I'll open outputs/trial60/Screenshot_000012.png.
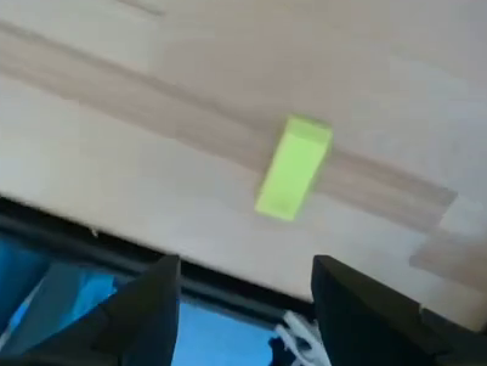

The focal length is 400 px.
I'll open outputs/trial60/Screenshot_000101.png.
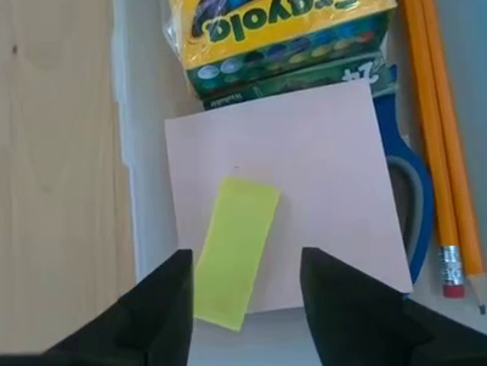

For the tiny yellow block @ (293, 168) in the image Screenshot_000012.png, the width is 2 centimetres.
